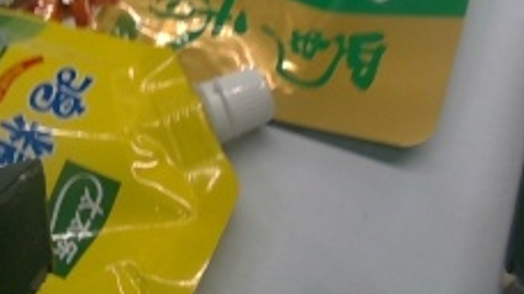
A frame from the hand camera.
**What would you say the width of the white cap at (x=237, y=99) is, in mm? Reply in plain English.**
Edge to edge, the white cap at (x=237, y=99) spans 22 mm.

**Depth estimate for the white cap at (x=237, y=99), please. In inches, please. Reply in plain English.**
The range from the camera to the white cap at (x=237, y=99) is 6.3 in.

